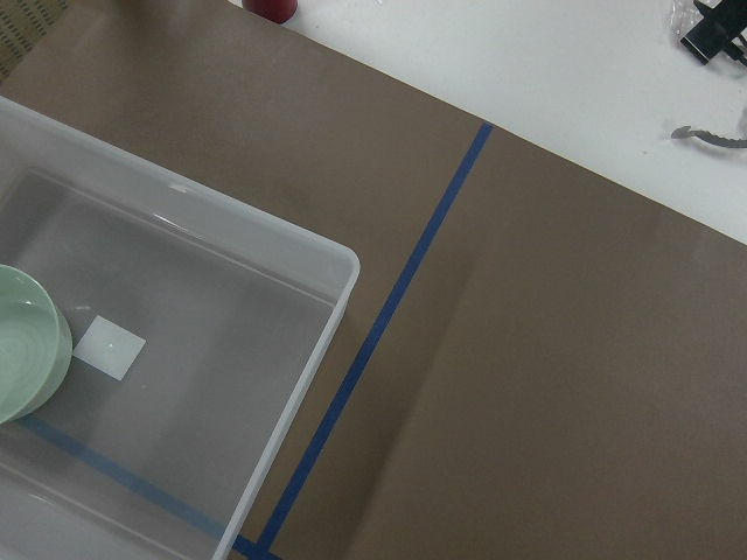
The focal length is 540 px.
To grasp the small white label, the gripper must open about 0.04 m.
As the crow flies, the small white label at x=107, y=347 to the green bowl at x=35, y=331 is 0.06 m.
